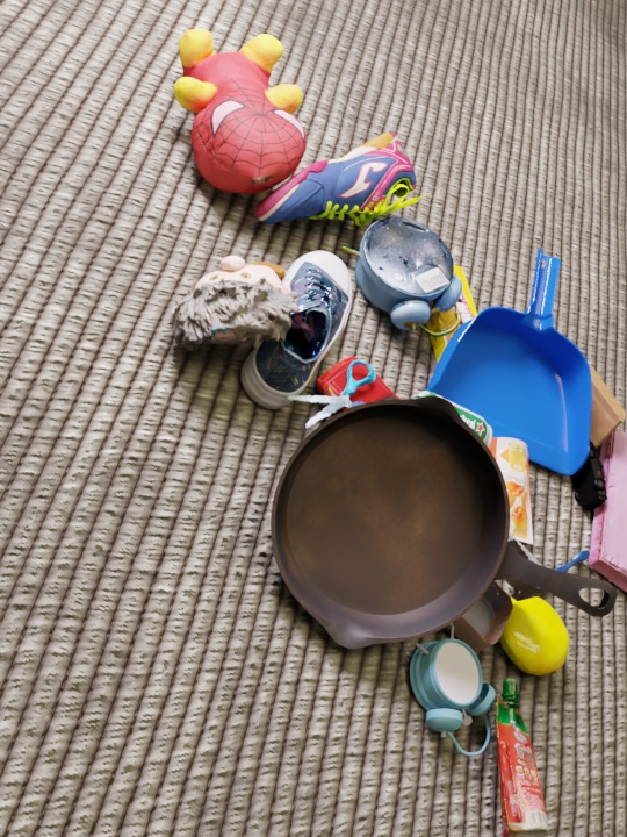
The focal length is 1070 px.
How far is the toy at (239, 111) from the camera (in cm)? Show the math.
Endpoints: (257, 34), (256, 193)
True size ~ 18.0 cm
Size in pixels = sqrt((257 - 256)**2 + (193 - 34)**2) = 159 px
Depth = focal length * true size / size in pixels = 1070 * 18.0 / 159 = 121.1 cm
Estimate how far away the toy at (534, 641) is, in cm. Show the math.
Endpoints: (535, 596), (535, 675)
True size ~ 8.5 cm
Size in pixels = 675 - 596 = 79 px
Depth = focal length * true size / size in pixels = 1070 * 8.5 / 79 = 115.1 cm
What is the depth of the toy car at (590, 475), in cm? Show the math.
Endpoints: (589, 450), (600, 505)
True size ~ 7.2 cm
Size in pixels = sqrt((600 - 589)**2 + (505 - 450)**2) = 56 px
Depth = focal length * true size / size in pixels = 1070 * 7.2 / 56 = 137.6 cm
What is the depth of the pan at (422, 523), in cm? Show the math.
Endpoints: (285, 584), (611, 584)
True size ~ 31.6 cm
Size in pixels = 611 - 285 = 326 px
Depth = focal length * true size / size in pixels = 1070 * 31.6 / 326 = 103.7 cm
